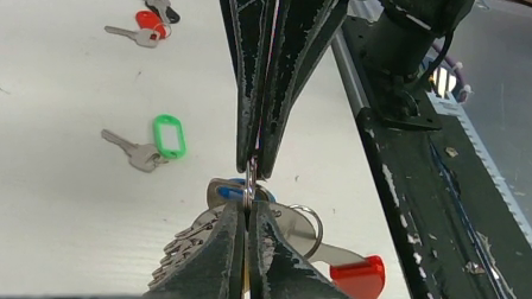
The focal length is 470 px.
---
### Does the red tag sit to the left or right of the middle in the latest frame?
left

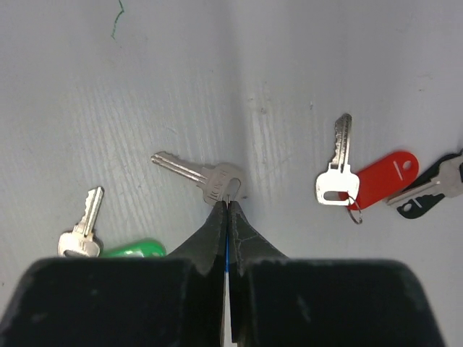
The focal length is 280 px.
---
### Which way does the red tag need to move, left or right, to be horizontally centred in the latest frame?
left

